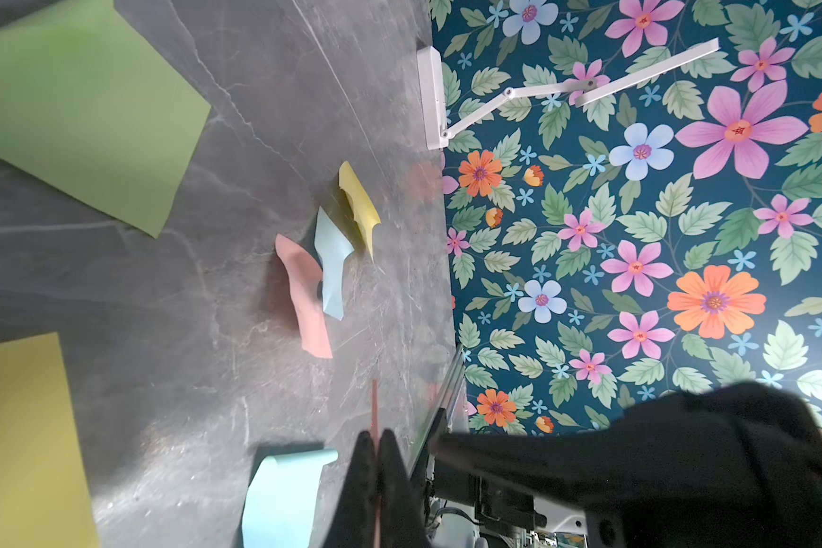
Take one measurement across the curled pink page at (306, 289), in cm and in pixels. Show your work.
Real span ≈ 8.0 cm
Edges: (293, 241), (325, 357)
Span in pixels = √((325 − 293)² + (357 − 241)²) = 120 px
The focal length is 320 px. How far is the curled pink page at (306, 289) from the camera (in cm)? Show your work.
Distance from the camera = focal length × real span / span in pixels = 320 × 8.0 / 120 = 21.3 cm
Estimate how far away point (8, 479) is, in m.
0.099
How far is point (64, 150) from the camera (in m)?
0.114
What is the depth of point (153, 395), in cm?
13.8
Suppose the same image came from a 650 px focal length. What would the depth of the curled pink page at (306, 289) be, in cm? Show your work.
Distance from the camera = focal length × real span / span in pixels = 650 × 8.0 / 120 = 43.3 cm
